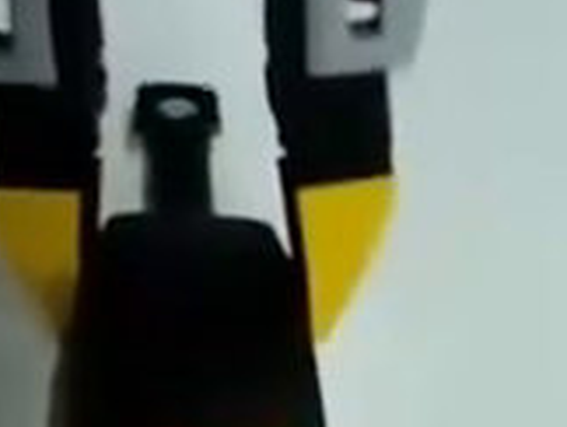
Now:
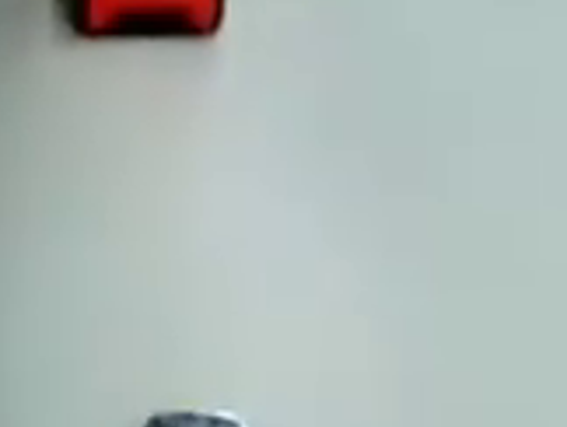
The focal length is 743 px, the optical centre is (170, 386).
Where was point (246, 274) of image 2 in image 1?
out of view
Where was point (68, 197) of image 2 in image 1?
out of view
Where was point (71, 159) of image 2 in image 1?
out of view
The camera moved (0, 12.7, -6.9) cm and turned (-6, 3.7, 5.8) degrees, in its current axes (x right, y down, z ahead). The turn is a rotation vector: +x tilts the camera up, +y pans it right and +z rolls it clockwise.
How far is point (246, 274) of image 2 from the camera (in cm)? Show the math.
Same point in image 1: out of view, so can't triangulate
Depth by eye ≈ 19.0 cm
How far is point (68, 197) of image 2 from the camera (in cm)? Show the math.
Same point in image 1: out of view, so can't triangulate
Depth by eye ≈ 19.8 cm
